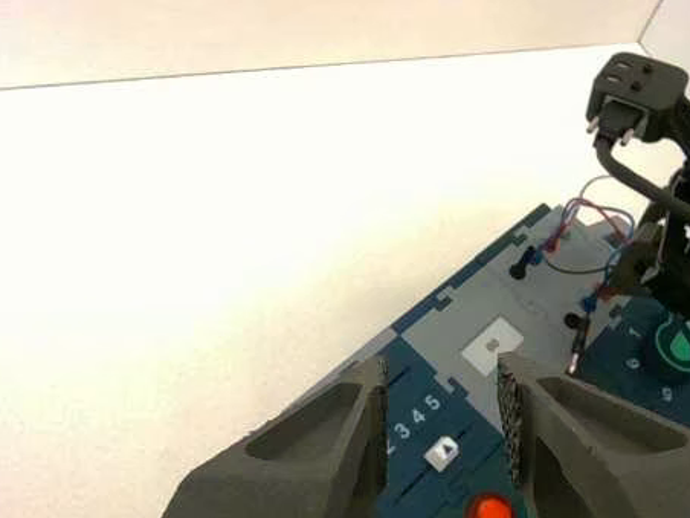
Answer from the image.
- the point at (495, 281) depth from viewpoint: 0.50 m
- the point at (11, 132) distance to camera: 0.63 m
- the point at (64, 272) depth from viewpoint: 0.55 m
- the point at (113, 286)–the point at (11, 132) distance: 0.20 m
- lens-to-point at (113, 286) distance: 0.55 m
